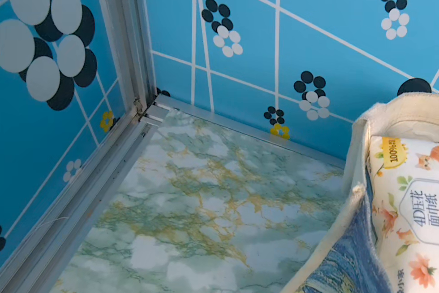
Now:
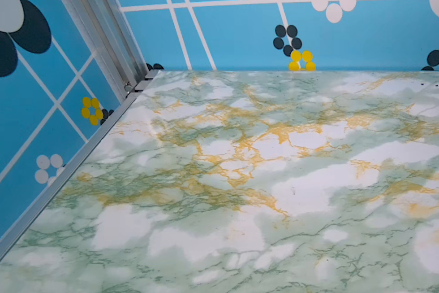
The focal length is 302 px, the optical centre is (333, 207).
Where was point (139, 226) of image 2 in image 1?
[160, 256]
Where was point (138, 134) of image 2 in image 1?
[156, 175]
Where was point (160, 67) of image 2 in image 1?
[167, 94]
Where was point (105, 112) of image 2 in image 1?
[114, 120]
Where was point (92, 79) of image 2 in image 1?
[112, 97]
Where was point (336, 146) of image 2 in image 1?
[289, 225]
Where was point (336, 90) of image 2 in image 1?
[299, 174]
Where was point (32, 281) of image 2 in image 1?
[93, 281]
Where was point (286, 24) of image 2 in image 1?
[277, 108]
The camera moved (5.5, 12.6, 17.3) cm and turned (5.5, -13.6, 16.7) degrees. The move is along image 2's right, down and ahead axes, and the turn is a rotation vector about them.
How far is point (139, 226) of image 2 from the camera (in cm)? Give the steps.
Match in image 1: (160, 256)
Lens distortion: small
Corrected for the turn = (160, 256) rotated by (-5.5, 13.6, -16.7) degrees = (264, 315)
Disparity in x = 264 − 139 = 125 px
Pixels from centre = 264 − 333 = -69 px
Depth = (focal length × move right − pixels from centre × move ahead) ÷ disparity = (302 × 5.5 − (-69) × 17.3) ÷ 125 = (1661 − (-1193.7)) ÷ 125 = 2854.7 ÷ 125 = 22.8 cm
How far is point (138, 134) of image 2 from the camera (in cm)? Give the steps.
Match in image 1: (156, 175)
Lens distortion: small, but non-square pixels can throw off triangulation
Depth ≈ 30.3 cm
